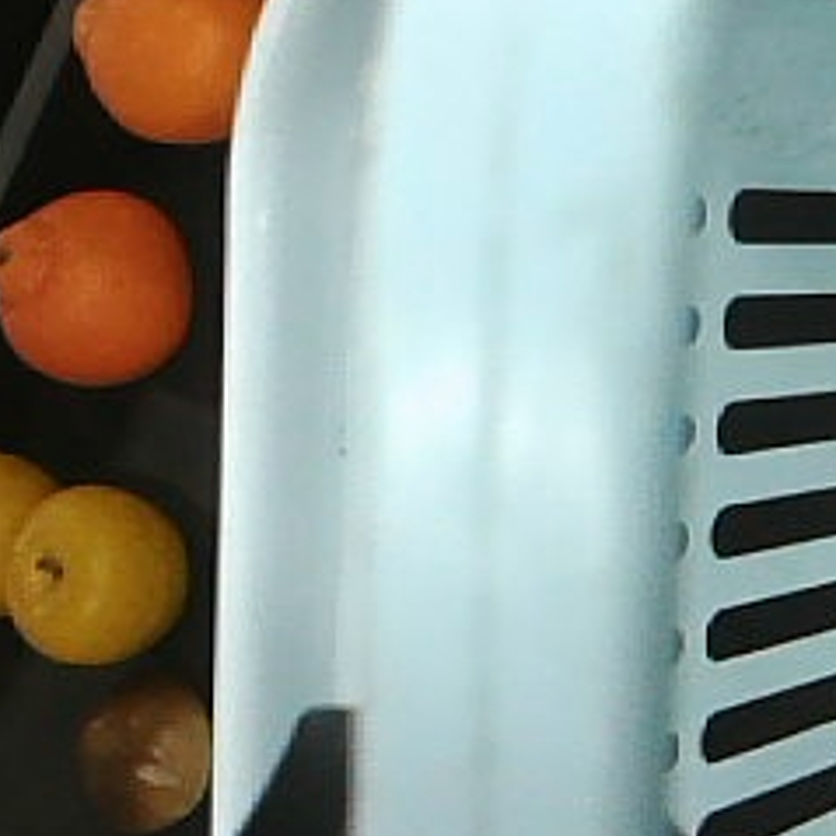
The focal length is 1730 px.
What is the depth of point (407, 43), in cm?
7.6
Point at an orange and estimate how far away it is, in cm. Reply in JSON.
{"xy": [89, 271], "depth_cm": 78.6}
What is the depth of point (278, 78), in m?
0.217
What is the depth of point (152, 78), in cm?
77.6
